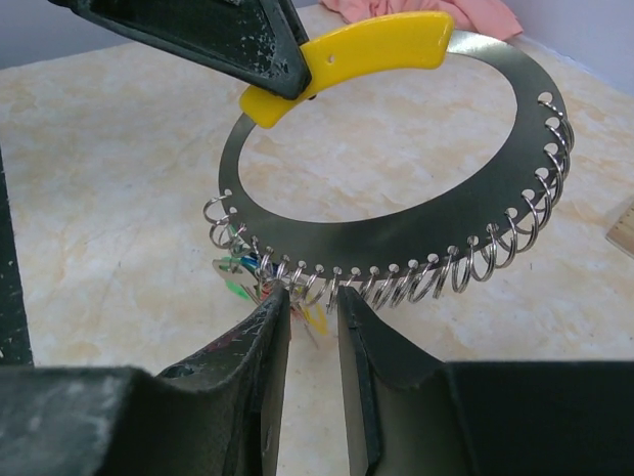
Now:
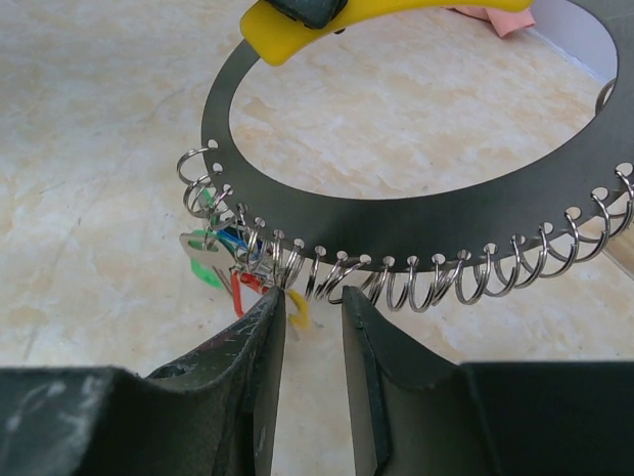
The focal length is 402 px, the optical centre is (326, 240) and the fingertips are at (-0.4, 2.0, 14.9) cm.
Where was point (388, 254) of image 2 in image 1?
[373, 265]
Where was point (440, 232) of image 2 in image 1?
[411, 242]
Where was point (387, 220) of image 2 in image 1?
[370, 236]
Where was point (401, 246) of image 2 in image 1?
[382, 256]
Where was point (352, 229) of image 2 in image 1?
[342, 248]
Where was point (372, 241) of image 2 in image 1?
[360, 255]
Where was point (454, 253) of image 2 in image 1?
[425, 257]
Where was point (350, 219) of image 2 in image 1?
[340, 240]
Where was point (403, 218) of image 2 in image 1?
[382, 230]
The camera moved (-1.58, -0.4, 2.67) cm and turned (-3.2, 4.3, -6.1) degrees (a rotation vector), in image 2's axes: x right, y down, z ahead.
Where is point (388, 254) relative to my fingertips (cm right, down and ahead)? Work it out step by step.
In image 1: (373, 265)
Lens distortion: small
Without the rotation = (373, 265) rotated by (3.2, -4.3, 6.1) degrees = (341, 246)
Disparity in x = 341 − 388 = -47 px
Pixels from centre = 341 − 326 = 15 px
Depth = (focal length × move right − pixels from centre × move ahead) ÷ disparity = (402 × (-1.58) − 15 × 2.67) ÷ (-47) = (-635.16 − 40.05) ÷ (-47) = -675.21 ÷ (-47) = 14.4 cm
Right of the camera = (x − centre x) × depth ÷ focal length = (388 − 326) × 14.4 ÷ 402 = 2.2 cm
Down from the camera = (y − centre y) × depth ÷ focal length = (254 − 240) × 14.4 ÷ 402 = 0.5 cm
Offset = (right, down, depth) − fingertips = (2.2, 0.5, 14.4) − (-0.4, 2.0, 14.9) = (2.6, -1.5, -0.5) cm
Is that point where the fingertips would close? maybe
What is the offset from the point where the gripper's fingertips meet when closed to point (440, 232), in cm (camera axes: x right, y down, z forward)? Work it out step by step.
In image 1: (411, 242)
Lens distortion: small
Without the rotation = (411, 242) rotated by (3.2, -4.3, 6.1) degrees = (381, 227)
Disparity in x = 381 − 440 = -59 px
Pixels from centre = 381 − 326 = 55 px
Depth = (focal length × move right − pixels from centre × move ahead) ÷ disparity = (402 × (-1.58) − 55 × 2.67) ÷ (-59) = (-635.16 − 146.85) ÷ (-59) = -782.01 ÷ (-59) = 13.3 cm
Right of the camera = (x − centre x) × depth ÷ focal length = (440 − 326) × 13.3 ÷ 402 = 3.8 cm
Down from the camera = (y − centre y) × depth ÷ focal length = (232 − 240) × 13.3 ÷ 402 = -0.3 cm
Offset = (right, down, depth) − fingertips = (3.8, -0.3, 13.3) − (-0.4, 2.0, 14.9) = (4.2, -2.3, -1.6) cm
Is that point where the fingertips would close? no
